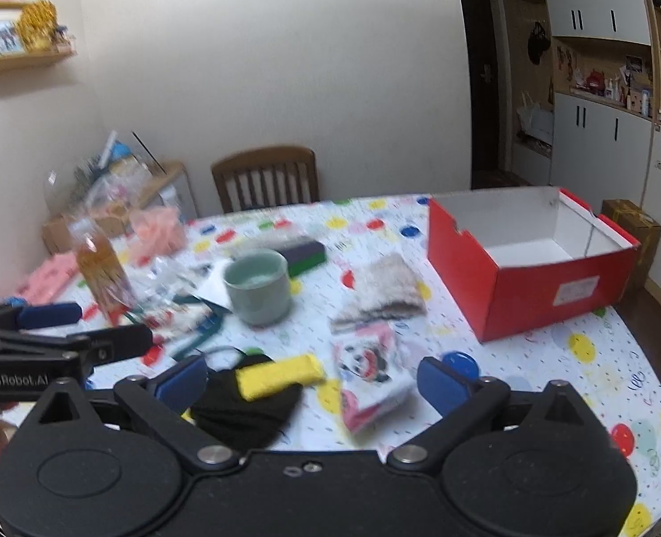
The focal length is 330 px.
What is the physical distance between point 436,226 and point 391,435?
309 mm

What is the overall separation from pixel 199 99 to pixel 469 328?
133.1 cm

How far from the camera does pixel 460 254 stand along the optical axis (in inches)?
16.10

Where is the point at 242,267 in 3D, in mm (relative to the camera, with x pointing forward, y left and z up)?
(469, 128, 2)

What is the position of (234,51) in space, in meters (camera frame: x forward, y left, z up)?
(1.093, 0.377, 0.888)

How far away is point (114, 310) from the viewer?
1.493 ft

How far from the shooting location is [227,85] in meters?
1.17

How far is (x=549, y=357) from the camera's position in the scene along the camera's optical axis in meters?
0.34

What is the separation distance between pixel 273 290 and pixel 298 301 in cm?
7.6

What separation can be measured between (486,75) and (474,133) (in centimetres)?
61.9

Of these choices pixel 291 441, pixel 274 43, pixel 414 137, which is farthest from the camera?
pixel 414 137

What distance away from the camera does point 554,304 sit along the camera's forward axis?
351 mm

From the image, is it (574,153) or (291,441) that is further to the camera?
(574,153)

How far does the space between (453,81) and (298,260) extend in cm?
121.4

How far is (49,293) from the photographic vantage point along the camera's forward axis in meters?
0.58

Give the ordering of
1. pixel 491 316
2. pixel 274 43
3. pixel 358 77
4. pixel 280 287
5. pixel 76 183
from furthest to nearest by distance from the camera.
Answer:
pixel 358 77 > pixel 274 43 > pixel 76 183 > pixel 280 287 > pixel 491 316

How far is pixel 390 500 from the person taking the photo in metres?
0.04

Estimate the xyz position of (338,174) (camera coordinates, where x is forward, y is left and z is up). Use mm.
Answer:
(1427, -35, 415)

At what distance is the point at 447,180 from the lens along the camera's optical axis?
1472 millimetres

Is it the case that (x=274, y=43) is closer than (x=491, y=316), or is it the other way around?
(x=491, y=316)

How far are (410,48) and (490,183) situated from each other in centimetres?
197.6

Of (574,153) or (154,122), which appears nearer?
(154,122)

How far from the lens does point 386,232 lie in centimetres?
63.0
